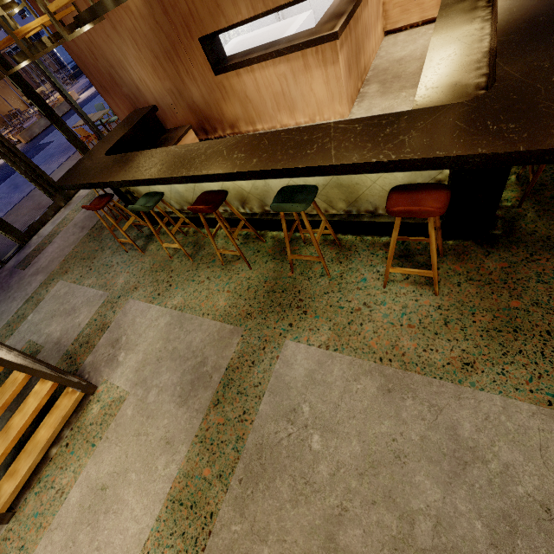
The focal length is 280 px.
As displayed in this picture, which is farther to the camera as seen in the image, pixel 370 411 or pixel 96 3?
pixel 96 3

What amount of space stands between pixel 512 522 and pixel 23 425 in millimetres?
4109

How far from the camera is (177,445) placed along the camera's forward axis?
2479 millimetres

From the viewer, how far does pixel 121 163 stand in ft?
12.1

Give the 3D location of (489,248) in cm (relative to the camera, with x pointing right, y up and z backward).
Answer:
(194, 27, -254)

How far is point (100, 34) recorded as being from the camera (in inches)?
201

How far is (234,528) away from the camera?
78.5 inches

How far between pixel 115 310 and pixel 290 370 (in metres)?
2.77

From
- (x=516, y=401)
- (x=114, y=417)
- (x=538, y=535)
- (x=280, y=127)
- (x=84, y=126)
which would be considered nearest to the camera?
(x=538, y=535)

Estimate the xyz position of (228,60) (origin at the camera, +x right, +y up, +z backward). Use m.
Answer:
(-0.84, 3.78, -4.82)

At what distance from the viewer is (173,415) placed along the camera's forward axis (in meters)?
2.66

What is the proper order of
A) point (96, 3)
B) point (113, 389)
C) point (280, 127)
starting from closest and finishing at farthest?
point (96, 3)
point (113, 389)
point (280, 127)

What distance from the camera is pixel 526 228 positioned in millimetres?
2523

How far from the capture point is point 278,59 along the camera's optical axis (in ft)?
14.3

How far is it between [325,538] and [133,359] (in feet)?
8.40

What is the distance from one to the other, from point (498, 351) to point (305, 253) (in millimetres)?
1961

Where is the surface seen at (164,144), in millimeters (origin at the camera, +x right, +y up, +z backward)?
(-1886, 2221, -4660)

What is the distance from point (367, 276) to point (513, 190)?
67.1 inches

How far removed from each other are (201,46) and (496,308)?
5633mm

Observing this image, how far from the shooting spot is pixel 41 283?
16.5ft

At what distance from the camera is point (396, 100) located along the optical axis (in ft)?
14.7

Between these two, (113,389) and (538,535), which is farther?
(113,389)
